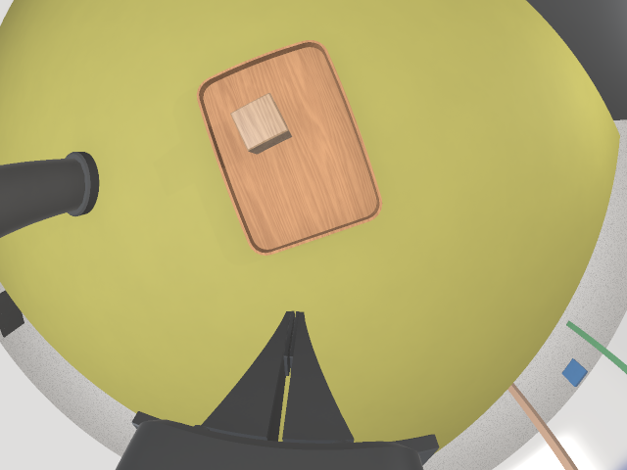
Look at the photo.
The nearer to the camera, of the block located at 261,124 and the spot at pixel 137,144, is the block located at 261,124.
Of the spot at pixel 477,413 and the spot at pixel 287,148, the one with the larger depth is the spot at pixel 477,413.
The distance of the spot at pixel 121,288 from the tray located at 300,167 is about 29.7 cm.
In this image, the depth of the spot at pixel 119,127 is roughly 21.9 cm.
The distance between the lens and the tray located at 300,167 is 23.4 cm.
In this image, the spot at pixel 487,310 is behind the spot at pixel 498,124 by roughly 6.0 cm.
